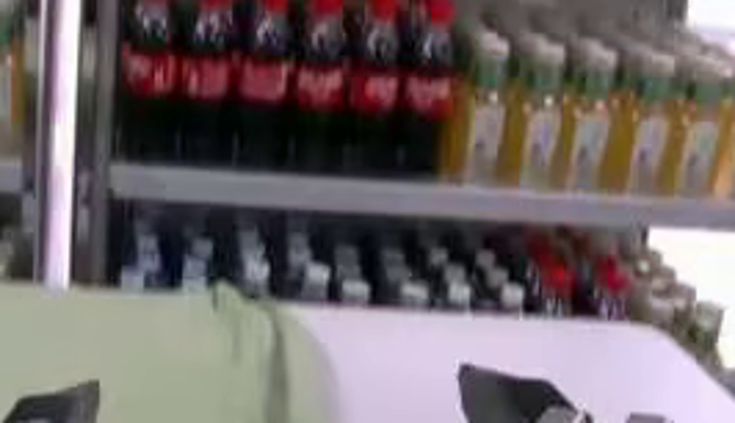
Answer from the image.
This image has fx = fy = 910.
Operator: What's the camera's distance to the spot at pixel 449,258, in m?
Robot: 1.395 metres
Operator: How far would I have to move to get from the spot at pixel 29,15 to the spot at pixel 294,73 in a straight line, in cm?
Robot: 33.9 centimetres
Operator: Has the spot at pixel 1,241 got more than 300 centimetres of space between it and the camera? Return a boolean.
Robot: False
